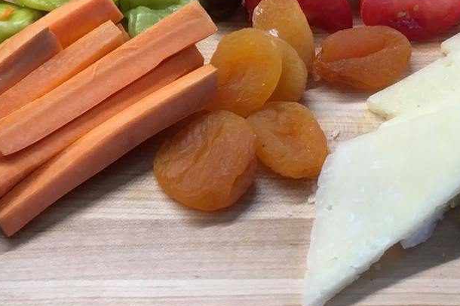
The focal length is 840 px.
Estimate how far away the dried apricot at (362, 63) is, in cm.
36.8
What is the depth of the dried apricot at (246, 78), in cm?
35.2
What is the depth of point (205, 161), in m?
0.33
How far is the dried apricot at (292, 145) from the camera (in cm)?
33.8
